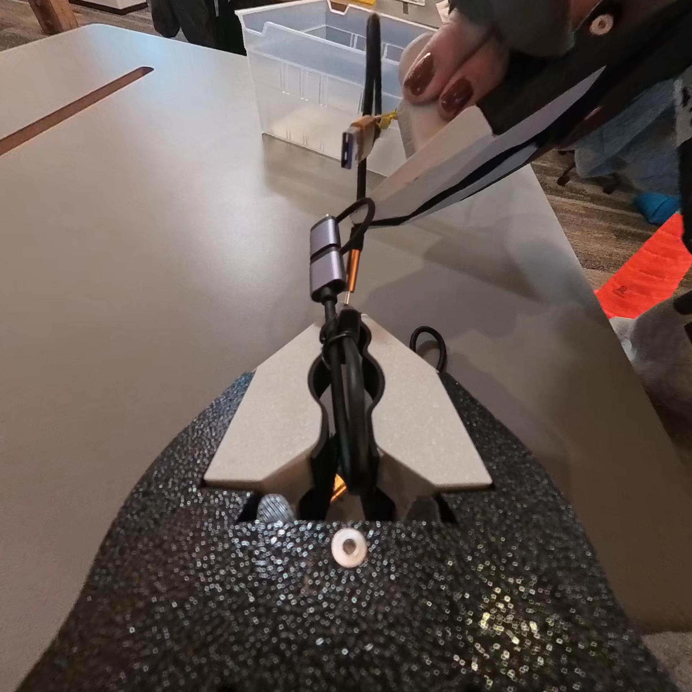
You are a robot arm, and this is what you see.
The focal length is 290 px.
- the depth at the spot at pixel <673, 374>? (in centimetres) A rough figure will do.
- 25 centimetres
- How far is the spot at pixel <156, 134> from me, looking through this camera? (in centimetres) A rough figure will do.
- 33 centimetres
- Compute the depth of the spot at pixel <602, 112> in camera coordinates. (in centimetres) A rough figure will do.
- 14 centimetres
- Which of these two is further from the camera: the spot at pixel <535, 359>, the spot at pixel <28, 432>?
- the spot at pixel <535, 359>
